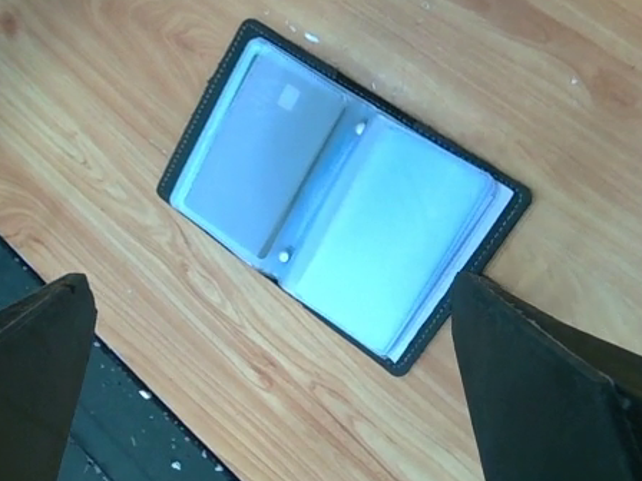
Can you tell me whether the spot at [232, 123] or the spot at [606, 15] is closer to the camera?
[A] the spot at [606, 15]
[B] the spot at [232, 123]
Answer: A
depth from camera for the spot at [274, 13]
[A] 291 mm
[B] 487 mm
[C] 174 mm
[D] 104 mm
Answer: A
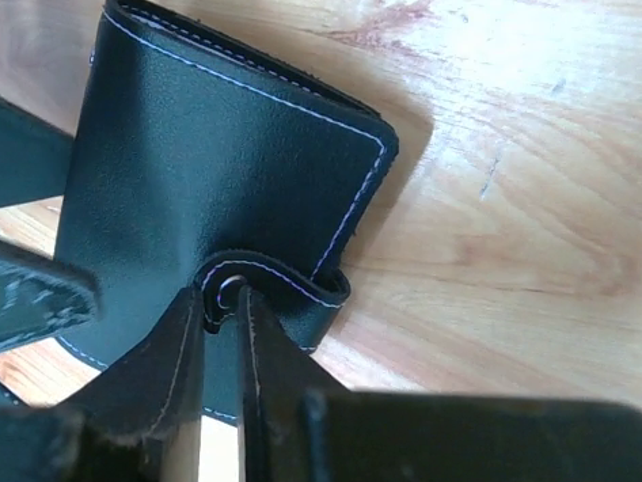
Can you tell me whether the spot at [375, 321] or the spot at [110, 22] is closer to the camera?
[A] the spot at [110, 22]
[B] the spot at [375, 321]
Answer: A
depth from camera for the spot at [300, 76]
[A] 133 mm
[B] 283 mm
[C] 603 mm
[D] 1283 mm
Answer: A
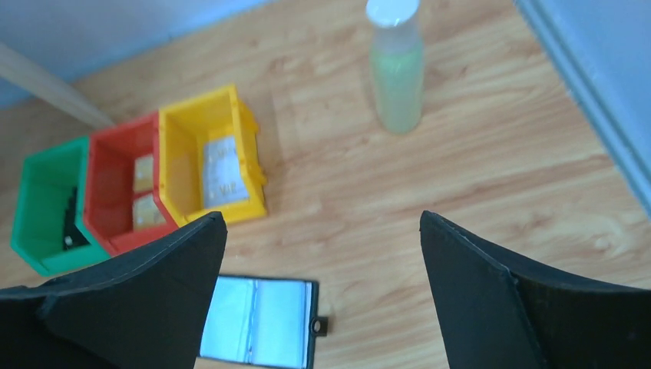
Can you tell me whether the spot at [230, 14] or the spot at [509, 252] is closer to the camera?
[A] the spot at [509, 252]
[B] the spot at [230, 14]
Answer: A
depth from camera for the spot at [198, 59]
[A] 1194 mm
[B] 598 mm
Answer: B
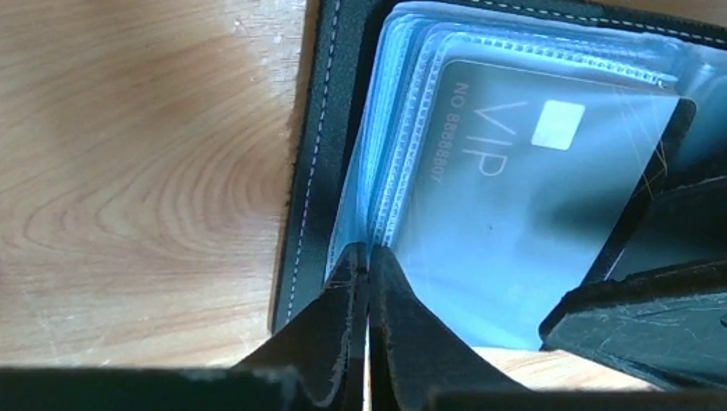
Can you tell me whether the spot at [46, 55] or the spot at [678, 372] is closer to the camera?
[A] the spot at [46, 55]
[B] the spot at [678, 372]
Answer: A
depth from camera for the spot at [212, 85]
[A] 119 mm
[B] 58 mm
[C] 498 mm
[D] 244 mm
Answer: A
